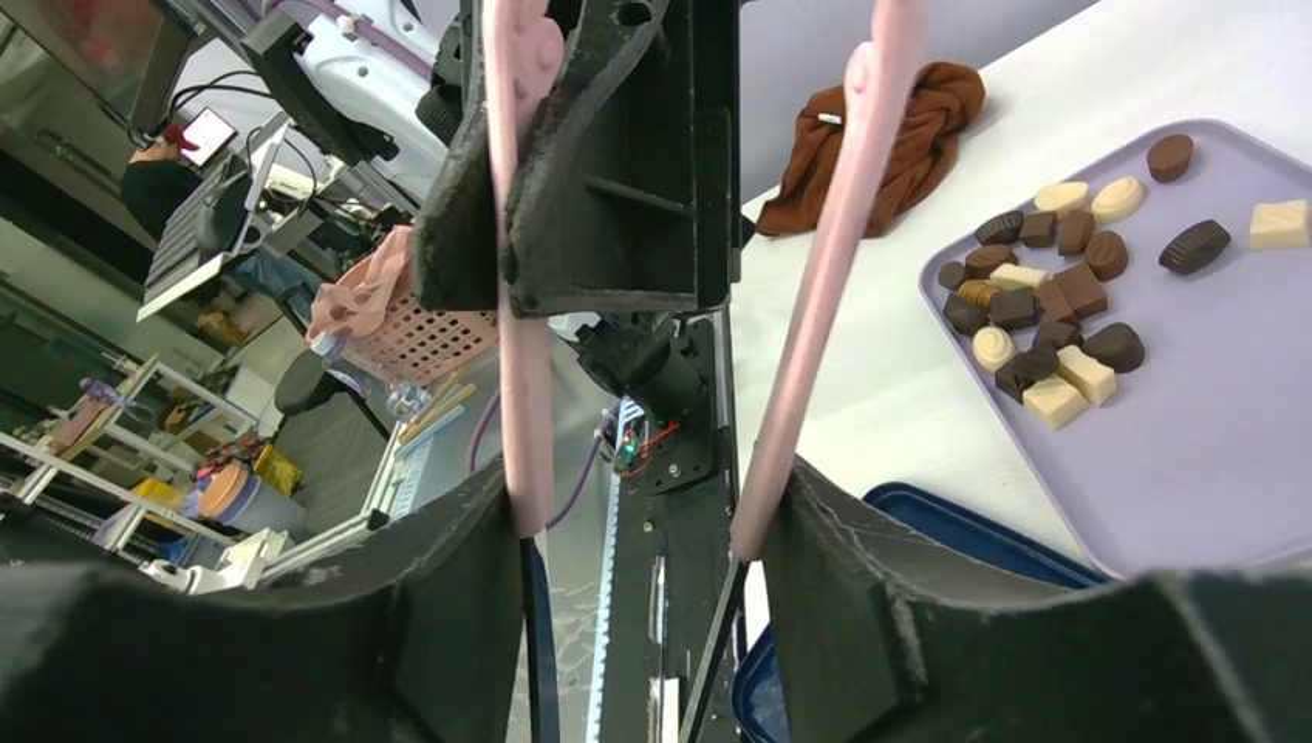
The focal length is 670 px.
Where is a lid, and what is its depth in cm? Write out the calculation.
Position in the image: (229, 479)
Edges: (203, 514), (239, 464)
Apparent span = √((239 − 203)² + (514 − 464)²) = 62 px
Real span ≈ 27.4 cm
Depth = focal length × real span / apparent span = 670 × 27.4 / 62 = 296.1 cm
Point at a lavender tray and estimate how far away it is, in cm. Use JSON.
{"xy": [1173, 472], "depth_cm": 35.3}
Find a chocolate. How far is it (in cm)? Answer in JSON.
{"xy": [1195, 248], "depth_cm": 40.0}
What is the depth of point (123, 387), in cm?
402.4
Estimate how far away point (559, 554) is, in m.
0.617
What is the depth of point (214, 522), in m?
3.256
